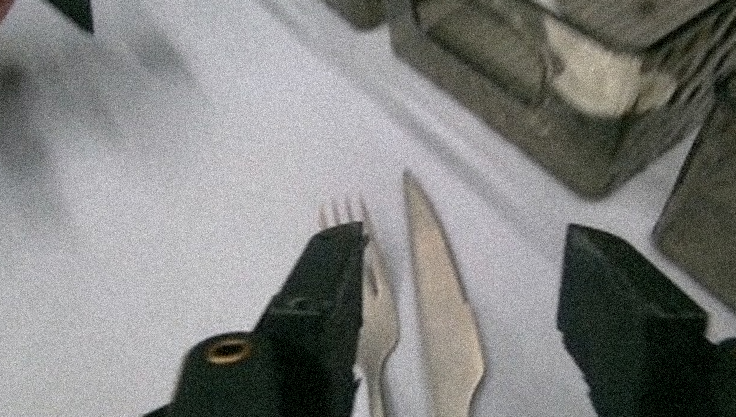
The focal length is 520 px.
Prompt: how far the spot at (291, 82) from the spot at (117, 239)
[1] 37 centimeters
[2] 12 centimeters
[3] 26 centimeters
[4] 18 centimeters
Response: 2

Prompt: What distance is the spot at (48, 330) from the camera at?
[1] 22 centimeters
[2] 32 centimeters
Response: 1

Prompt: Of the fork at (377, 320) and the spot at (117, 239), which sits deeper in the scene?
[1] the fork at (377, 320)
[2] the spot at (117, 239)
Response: 2

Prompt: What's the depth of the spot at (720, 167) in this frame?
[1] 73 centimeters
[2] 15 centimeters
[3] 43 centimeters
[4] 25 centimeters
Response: 2

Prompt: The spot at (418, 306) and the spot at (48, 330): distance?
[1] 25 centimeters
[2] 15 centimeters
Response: 2

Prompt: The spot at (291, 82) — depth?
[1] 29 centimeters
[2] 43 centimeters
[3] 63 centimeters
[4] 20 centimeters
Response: 1

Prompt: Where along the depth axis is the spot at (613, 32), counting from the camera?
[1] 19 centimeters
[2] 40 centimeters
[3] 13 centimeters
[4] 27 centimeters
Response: 4

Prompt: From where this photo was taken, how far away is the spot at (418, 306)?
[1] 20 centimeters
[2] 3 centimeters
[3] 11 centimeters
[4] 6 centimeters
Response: 1

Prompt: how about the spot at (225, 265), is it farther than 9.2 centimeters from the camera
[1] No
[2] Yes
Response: 2

